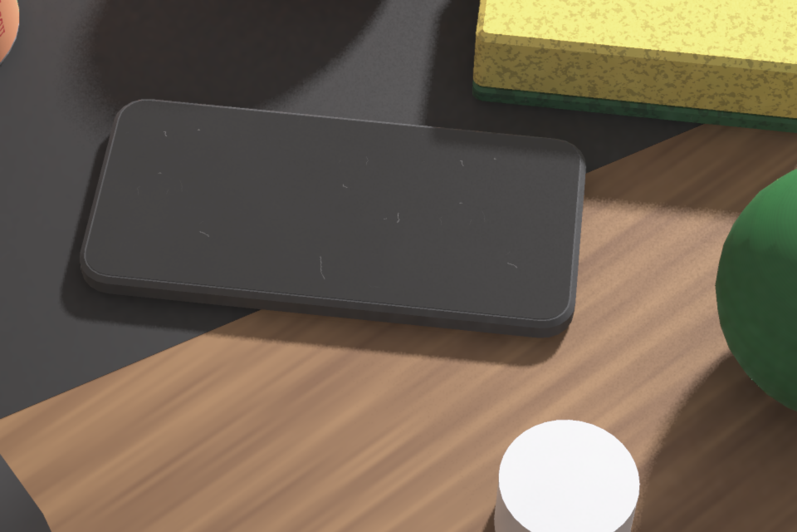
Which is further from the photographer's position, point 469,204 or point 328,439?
point 469,204

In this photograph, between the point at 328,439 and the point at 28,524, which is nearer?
the point at 28,524

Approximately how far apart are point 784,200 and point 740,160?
9.0cm

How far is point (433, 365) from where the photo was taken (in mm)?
573

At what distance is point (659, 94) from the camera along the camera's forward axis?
0.62 metres

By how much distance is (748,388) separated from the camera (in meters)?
0.57

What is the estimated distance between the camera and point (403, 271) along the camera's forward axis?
0.58m

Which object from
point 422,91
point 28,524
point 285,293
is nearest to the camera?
point 28,524

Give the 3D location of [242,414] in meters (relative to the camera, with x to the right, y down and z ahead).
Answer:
(-0.044, 0.041, 0.563)

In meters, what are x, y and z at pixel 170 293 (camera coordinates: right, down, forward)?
(-0.066, 0.008, 0.580)

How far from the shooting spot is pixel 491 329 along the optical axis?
576 mm

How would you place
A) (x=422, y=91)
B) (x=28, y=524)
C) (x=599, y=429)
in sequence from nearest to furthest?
(x=28, y=524) < (x=599, y=429) < (x=422, y=91)

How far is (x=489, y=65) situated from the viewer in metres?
0.61

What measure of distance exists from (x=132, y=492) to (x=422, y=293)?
0.10 m

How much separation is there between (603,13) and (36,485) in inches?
8.66

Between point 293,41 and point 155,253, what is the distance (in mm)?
98

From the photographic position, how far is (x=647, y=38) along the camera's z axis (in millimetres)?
605

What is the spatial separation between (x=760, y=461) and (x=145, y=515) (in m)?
0.17

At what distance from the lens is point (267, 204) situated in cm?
59.5

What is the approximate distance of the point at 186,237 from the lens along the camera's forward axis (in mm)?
587

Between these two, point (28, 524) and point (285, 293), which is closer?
point (28, 524)

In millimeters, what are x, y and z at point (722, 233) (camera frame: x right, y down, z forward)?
(97, -10, 601)

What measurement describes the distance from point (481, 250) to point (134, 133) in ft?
0.37
